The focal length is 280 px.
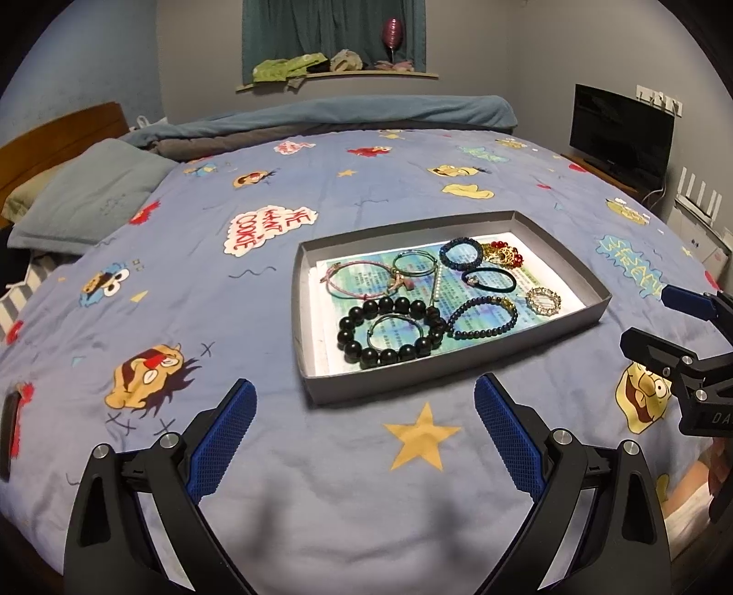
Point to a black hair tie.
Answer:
(488,274)

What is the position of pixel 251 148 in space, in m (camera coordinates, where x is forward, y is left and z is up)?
(0.879, 0.431, 0.578)

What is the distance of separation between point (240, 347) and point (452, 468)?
209 millimetres

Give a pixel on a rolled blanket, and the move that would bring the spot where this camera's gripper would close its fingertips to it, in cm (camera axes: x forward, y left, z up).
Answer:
(330, 114), offset (84.9, 15.2, 81.8)

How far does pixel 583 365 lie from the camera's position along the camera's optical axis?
0.190 meters

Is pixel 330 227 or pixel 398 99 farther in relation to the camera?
pixel 398 99

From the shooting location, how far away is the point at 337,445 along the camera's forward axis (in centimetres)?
17.6

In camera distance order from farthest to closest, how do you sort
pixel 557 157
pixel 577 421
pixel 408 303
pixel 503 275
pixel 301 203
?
pixel 557 157, pixel 301 203, pixel 503 275, pixel 408 303, pixel 577 421

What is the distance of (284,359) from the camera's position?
0.771ft

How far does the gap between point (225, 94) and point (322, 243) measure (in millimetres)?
2257

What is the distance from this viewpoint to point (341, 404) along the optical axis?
0.198 metres

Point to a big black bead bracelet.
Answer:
(352, 350)

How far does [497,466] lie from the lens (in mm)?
161

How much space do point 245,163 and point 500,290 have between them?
810 mm

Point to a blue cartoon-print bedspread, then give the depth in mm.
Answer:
(284, 457), 168 mm

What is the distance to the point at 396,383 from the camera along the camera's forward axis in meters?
0.197

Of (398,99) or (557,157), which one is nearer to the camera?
(557,157)

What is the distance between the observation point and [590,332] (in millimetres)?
211

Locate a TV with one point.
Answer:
(620,132)

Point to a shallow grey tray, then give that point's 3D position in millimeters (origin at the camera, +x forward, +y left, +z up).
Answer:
[380,389], at (197, -10, -62)

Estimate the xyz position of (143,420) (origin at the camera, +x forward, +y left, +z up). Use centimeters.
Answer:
(17.4, 19.6, -10.3)

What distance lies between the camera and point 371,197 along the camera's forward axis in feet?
1.559

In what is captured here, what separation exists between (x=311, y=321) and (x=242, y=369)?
8.0 cm
